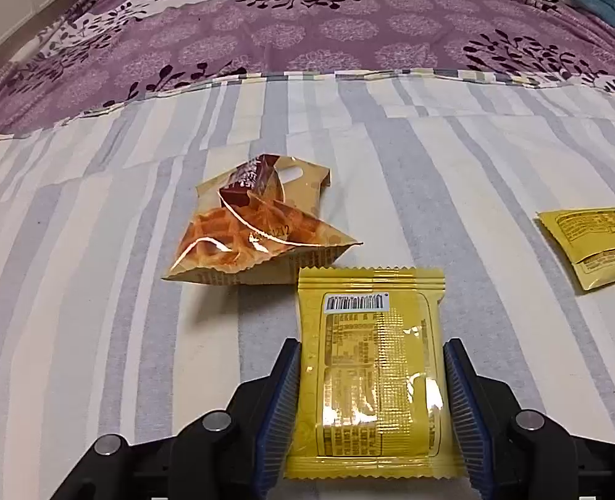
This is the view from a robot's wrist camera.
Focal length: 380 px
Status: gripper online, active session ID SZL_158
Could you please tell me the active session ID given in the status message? SZL_158
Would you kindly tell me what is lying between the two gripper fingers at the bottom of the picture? A yellow wrapped packet
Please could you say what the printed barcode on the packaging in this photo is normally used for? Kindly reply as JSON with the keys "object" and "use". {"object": "barcode", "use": "scanning to identify a product"}
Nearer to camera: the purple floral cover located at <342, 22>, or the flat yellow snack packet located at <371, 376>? The flat yellow snack packet
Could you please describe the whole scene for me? A black two-fingered gripper is positioned around a yellow wrapped packet lying on striped fabric. Another packet with a waffle picture lies just beyond it, and part of a further yellow packet shows at the right edge. A purple patterned fabric covers the area at the back.
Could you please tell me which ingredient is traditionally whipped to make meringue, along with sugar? Egg whites
